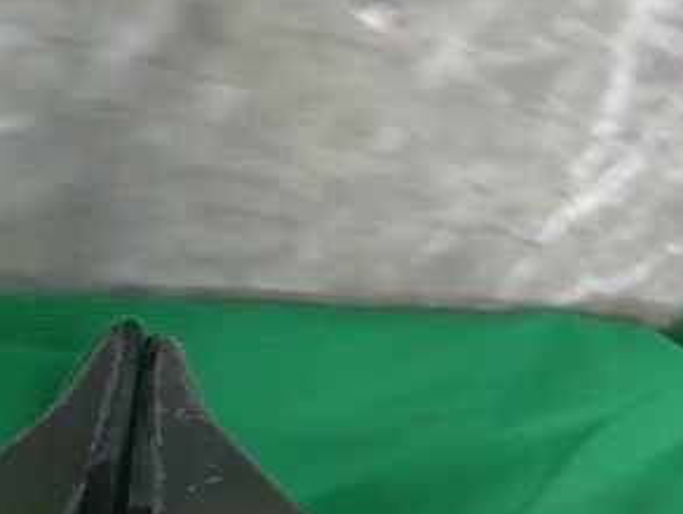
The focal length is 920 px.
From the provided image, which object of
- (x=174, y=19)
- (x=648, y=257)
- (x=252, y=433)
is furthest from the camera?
(x=648, y=257)

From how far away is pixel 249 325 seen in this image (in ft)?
0.851

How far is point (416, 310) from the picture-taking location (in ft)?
0.958

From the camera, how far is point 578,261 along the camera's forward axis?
322 mm

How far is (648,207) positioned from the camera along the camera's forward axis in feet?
1.075

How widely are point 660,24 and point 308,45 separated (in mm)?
119

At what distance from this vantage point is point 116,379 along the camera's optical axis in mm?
118

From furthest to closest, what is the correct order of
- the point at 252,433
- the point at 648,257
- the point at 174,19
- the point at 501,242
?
1. the point at 648,257
2. the point at 501,242
3. the point at 252,433
4. the point at 174,19

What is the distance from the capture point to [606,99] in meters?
0.296

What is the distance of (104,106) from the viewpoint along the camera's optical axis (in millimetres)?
214

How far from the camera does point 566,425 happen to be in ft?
1.080

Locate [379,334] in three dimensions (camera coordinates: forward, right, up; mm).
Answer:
(282, 10, -23)

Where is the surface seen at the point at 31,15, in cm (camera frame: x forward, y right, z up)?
(19.6, -6.9, 5.4)

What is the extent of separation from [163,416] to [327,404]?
0.177m

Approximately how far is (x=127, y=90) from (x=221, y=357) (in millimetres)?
81

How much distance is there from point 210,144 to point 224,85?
0.015m

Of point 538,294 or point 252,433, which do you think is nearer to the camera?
point 252,433

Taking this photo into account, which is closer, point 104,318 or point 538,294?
point 104,318

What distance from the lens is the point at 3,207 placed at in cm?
21.2

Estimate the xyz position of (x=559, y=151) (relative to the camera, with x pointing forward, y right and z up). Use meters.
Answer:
(0.296, 0.065, 0.032)

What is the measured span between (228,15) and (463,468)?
172 millimetres

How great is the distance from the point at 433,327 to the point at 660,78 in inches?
4.12
